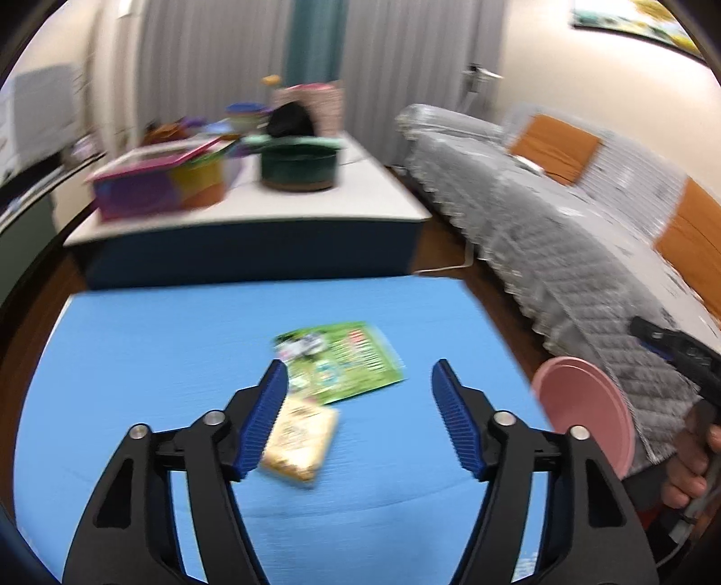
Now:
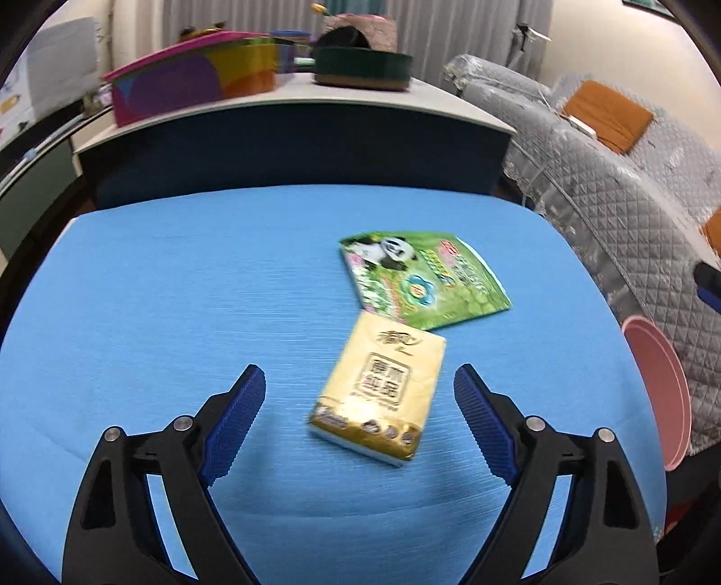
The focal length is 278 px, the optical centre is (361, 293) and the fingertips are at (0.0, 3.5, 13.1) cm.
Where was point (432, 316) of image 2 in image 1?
[333, 393]
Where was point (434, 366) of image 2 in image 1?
[329, 428]
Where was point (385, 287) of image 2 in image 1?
[302, 374]
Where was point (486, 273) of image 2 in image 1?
[386, 354]
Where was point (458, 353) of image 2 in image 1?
[352, 418]
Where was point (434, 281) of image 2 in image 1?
[339, 366]
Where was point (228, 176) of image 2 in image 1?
[190, 276]
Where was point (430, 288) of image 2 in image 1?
[335, 372]
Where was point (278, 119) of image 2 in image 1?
[225, 234]
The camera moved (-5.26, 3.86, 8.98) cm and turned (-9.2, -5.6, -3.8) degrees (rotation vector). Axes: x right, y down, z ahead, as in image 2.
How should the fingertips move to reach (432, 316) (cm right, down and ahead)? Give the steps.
In image 1: (333, 393)
Lens distortion: small
Corrected for the turn = (333, 393) rotated by (9.2, 5.6, 3.8) degrees = (356, 343)
Parallax in x = 356 - 432 = -76 px
Pixels from centre = 356 - 361 = -5 px
Depth = (focal length × move right - pixels from centre × move ahead) / parallax = (278 × (-5.26) - (-5) × 8.98) / (-76) = (-1462.28 - (-44.9)) / (-76) = -1417.38 / (-76) = 18.6 cm
Right of the camera = (x - centre x) × depth / focal length = (432 - 361) × 18.6 / 278 = 4.8 cm
Down from the camera = (y - centre y) × depth / focal length = (316 - 293) × 18.6 / 278 = 1.5 cm
From the fingertips = (right, down, depth) - fingertips = (4.8, 1.5, 18.6) - (0.0, 3.5, 13.1) = (4.8, -2.0, 5.5) cm
If I closed now, would that point be between the fingertips? no
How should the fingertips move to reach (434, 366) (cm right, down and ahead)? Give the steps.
In image 1: (329, 428)
Lens distortion: too large to triangulate
Depth by eye ≈ 13.7 cm
Right of the camera ≈ 3.8 cm
Down from the camera ≈ 3.8 cm
From the fingertips = (right, down, depth) - fingertips = (3.8, 3.8, 13.7) - (0.0, 3.5, 13.1) = (3.8, 0.3, 0.6) cm
If I closed now, would that point be between the fingertips? maybe
